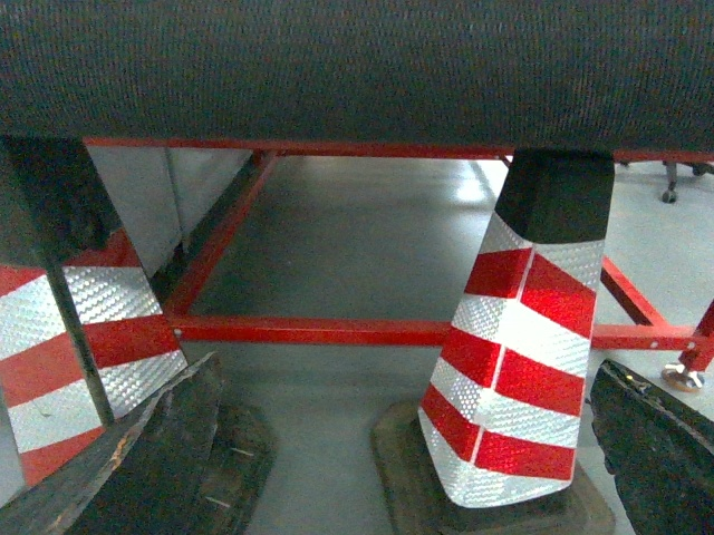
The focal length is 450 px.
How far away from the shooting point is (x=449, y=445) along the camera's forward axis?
660 millimetres

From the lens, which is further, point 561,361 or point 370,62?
point 561,361

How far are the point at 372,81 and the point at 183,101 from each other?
0.203ft

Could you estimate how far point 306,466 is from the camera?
806mm

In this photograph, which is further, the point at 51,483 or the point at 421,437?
the point at 421,437

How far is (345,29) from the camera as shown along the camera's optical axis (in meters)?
0.129

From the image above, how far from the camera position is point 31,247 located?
16.80 inches

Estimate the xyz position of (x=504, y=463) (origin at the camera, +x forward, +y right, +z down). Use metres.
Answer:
(0.619, 0.190, 0.256)

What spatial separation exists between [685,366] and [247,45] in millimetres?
1150

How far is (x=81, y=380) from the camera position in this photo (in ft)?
1.598

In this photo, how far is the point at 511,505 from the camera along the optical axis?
0.677 m

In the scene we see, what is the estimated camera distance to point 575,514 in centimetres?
70.5

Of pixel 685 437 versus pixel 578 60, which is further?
pixel 578 60

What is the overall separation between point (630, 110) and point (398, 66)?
0.243 ft

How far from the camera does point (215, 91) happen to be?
0.466 ft

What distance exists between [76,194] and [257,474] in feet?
1.684

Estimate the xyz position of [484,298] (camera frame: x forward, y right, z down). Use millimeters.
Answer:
(577, 150, 26)

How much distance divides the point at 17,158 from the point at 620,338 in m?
1.008

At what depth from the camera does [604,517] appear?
70.8 cm

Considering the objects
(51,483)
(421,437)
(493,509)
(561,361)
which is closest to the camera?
(51,483)

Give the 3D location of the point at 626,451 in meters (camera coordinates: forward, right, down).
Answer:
(0.088, 0.051, 0.034)

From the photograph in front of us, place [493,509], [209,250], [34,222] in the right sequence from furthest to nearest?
[209,250] → [493,509] → [34,222]

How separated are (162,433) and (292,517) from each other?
0.751 metres
